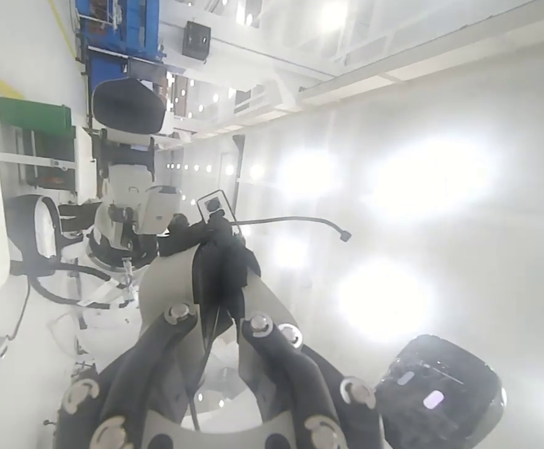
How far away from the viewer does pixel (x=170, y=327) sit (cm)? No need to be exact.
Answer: I'd estimate 8 cm.
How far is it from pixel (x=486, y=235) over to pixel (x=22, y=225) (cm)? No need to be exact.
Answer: Around 492 cm.
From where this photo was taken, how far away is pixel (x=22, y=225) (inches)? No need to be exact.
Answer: I'd estimate 73 in.
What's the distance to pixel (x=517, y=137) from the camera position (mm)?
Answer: 3759 mm, roughly.
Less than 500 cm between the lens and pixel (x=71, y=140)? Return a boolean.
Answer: True
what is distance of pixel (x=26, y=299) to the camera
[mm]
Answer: Estimated at 2227 mm.
